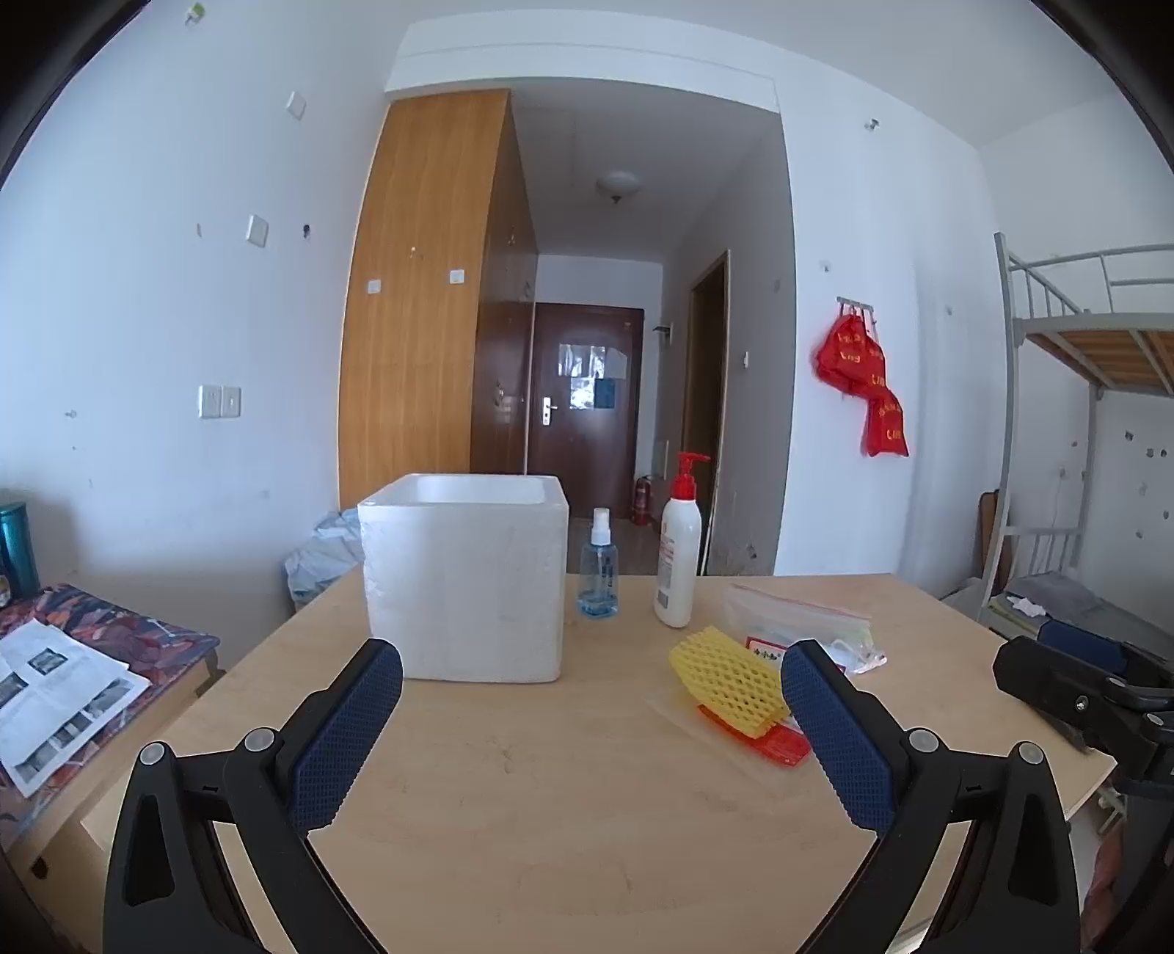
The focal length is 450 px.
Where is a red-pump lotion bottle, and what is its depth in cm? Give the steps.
Pixel: (678, 543)
Opposite edges: (669, 627), (689, 453)
Apparent size = √((689 - 669)² + (627 - 453)²) = 175 px
Actual size ≈ 20.1 cm
Depth = focal length · actual size / apparent size = 450 · 20.1 / 175 = 51.7 cm
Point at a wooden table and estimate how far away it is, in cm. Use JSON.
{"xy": [557, 807], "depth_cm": 23.9}
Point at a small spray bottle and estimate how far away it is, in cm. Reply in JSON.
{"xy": [599, 565], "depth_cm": 52.2}
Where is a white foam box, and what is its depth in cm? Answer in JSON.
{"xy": [465, 577], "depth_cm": 34.8}
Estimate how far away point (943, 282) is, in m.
1.540
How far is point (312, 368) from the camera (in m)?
1.387
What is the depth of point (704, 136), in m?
1.692
